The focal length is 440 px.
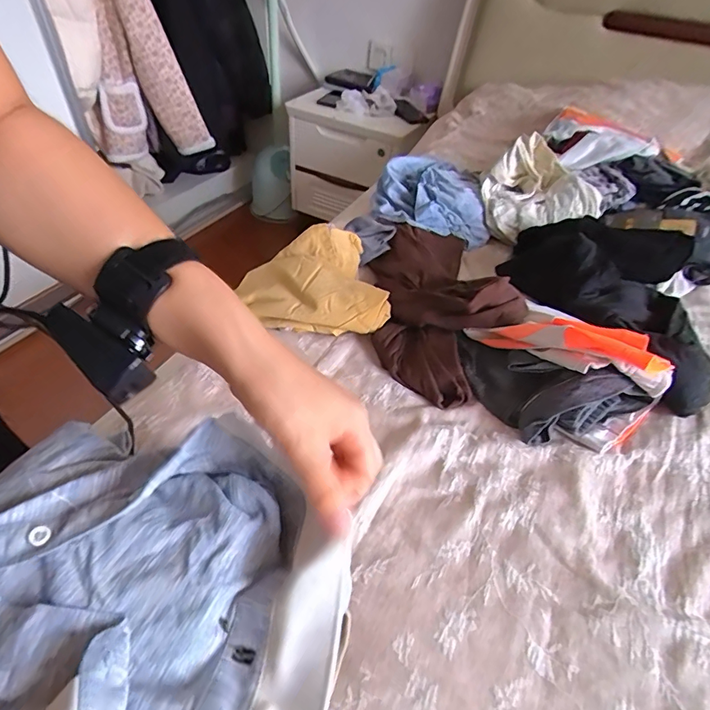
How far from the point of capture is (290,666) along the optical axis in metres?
0.238

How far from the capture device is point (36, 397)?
0.843 metres

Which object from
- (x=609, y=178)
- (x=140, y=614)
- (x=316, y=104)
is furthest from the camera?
(x=316, y=104)

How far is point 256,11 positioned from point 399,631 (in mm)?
1922

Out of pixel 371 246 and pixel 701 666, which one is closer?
pixel 701 666

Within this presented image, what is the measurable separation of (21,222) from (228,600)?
0.257 meters

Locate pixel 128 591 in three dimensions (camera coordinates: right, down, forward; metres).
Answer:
(-0.127, 0.132, 0.246)

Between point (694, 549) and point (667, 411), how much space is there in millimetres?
165

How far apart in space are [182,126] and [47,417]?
1.060 m

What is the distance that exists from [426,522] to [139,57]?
1546mm

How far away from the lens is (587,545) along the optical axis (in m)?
0.401

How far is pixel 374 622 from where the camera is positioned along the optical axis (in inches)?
13.98

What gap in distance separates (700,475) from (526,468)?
0.604 feet

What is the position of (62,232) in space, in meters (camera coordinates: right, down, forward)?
(-0.175, -0.073, 0.263)

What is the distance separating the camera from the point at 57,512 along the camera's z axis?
0.270m

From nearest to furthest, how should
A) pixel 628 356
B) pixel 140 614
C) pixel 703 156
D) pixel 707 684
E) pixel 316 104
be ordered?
pixel 140 614
pixel 707 684
pixel 628 356
pixel 703 156
pixel 316 104

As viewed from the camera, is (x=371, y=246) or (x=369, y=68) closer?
(x=371, y=246)

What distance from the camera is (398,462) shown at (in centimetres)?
44.5

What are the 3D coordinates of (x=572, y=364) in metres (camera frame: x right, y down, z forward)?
(0.232, 0.010, 0.469)

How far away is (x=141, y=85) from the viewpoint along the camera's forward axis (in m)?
1.375

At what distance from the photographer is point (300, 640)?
244 millimetres

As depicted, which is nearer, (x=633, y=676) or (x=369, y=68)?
(x=633, y=676)

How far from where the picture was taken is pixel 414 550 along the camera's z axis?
1.300 ft
